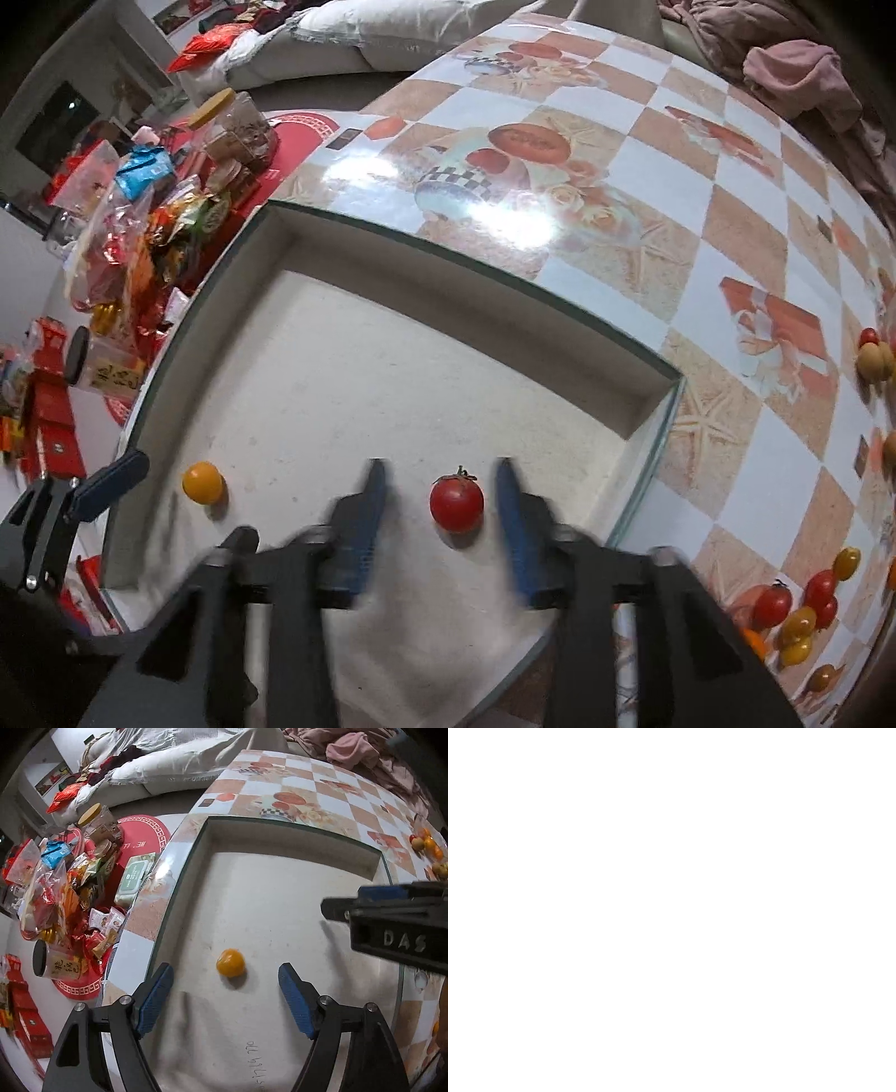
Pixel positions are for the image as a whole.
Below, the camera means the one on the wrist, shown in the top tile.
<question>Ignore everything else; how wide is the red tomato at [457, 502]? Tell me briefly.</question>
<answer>20 mm, roughly.</answer>
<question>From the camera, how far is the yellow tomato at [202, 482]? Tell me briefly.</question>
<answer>Roughly 129 mm from the viewpoint.</answer>
